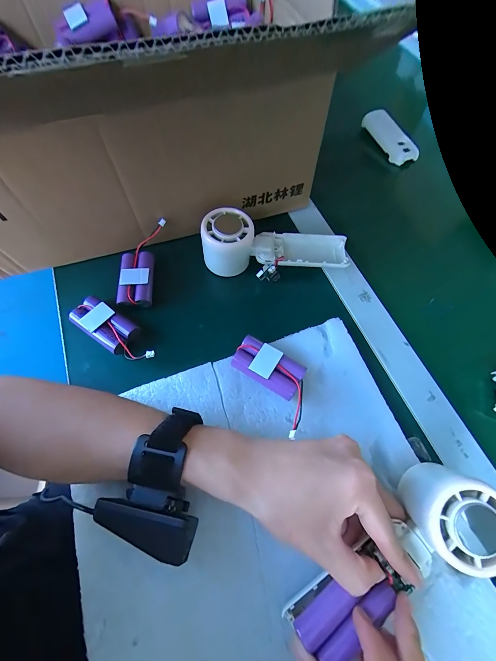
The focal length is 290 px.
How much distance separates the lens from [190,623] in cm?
20.5

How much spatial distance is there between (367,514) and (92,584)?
20.3 centimetres

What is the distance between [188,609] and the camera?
0.208 m

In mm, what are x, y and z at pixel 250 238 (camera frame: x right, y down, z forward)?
(3, -99, 314)

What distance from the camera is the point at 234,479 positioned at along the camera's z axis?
0.621ft

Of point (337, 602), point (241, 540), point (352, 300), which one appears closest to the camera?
point (337, 602)

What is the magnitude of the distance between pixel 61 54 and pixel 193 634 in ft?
1.116

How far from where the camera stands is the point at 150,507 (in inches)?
7.98

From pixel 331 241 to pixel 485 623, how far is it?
0.348 m

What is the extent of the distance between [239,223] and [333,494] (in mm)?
265

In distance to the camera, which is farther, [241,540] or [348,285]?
[348,285]

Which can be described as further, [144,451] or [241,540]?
[241,540]

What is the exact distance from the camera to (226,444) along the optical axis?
0.211 m

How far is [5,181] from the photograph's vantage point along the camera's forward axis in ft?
0.789

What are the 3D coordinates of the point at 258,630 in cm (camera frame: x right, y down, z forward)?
(0.7, 21.1, 20.5)

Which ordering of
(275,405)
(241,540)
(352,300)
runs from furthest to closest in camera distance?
(352,300) > (275,405) > (241,540)

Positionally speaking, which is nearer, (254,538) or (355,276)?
(254,538)

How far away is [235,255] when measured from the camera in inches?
12.36

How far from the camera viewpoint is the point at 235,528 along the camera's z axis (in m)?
0.229

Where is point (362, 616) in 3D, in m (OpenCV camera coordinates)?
(0.071, 0.177, 0.181)

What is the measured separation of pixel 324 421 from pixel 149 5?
1.730 feet

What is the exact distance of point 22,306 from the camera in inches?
49.91
